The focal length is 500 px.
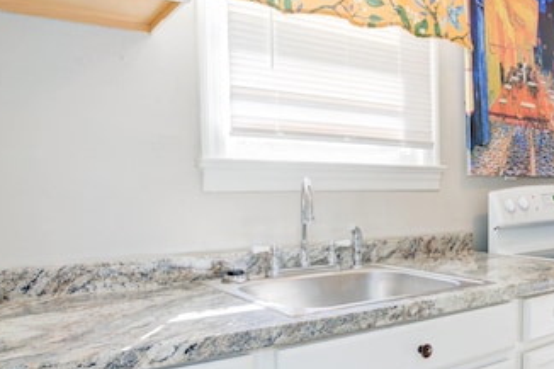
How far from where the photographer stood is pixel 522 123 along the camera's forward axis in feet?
7.39

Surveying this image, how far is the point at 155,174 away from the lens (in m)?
1.58

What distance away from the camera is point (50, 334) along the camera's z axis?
3.36ft

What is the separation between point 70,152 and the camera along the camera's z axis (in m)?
1.49

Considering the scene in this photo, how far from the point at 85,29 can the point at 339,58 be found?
0.80 metres

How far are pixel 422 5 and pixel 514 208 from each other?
0.87m

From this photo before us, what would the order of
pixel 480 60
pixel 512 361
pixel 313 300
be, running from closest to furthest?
pixel 512 361 → pixel 313 300 → pixel 480 60

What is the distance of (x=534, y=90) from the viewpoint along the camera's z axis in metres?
2.30

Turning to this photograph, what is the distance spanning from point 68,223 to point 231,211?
0.44 metres

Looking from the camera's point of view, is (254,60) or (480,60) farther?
(480,60)

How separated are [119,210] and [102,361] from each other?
0.72 meters

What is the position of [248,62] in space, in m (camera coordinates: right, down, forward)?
(-0.07, -0.39, 1.72)

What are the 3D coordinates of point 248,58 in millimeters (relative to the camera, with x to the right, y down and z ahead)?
(-73, -399, 1721)

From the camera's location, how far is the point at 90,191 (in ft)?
4.94

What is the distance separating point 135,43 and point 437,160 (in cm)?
118

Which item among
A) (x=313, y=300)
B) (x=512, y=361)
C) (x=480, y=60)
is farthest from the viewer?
(x=480, y=60)

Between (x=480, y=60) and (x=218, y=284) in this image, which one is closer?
(x=218, y=284)

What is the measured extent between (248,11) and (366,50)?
464mm

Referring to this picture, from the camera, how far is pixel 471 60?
2088 mm

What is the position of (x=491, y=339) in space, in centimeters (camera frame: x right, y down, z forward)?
(59, 42, 126)

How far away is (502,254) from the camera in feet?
6.21

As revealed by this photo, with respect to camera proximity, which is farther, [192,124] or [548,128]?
[548,128]

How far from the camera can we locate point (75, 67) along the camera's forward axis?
151 cm
